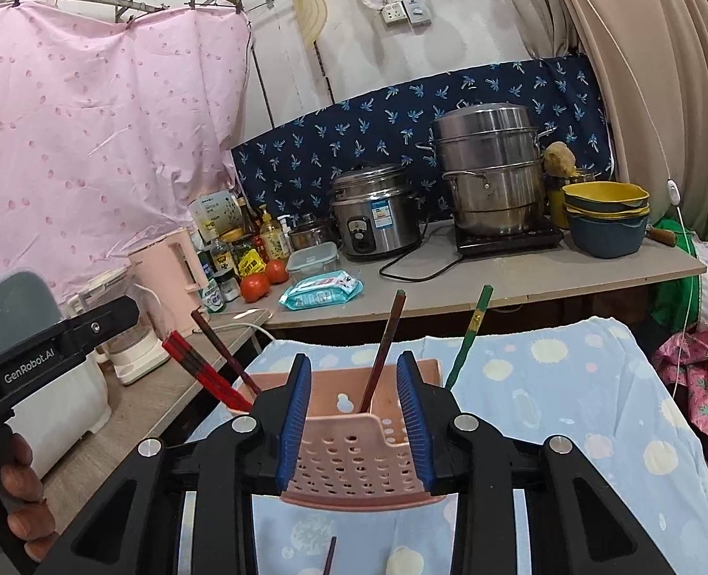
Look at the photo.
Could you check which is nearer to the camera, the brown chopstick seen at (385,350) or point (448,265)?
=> brown chopstick seen at (385,350)
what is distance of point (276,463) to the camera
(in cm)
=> 6.8
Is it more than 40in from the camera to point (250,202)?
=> yep
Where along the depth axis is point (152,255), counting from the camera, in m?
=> 0.629
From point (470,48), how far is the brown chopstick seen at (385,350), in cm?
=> 120.6
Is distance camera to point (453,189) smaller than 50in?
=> yep
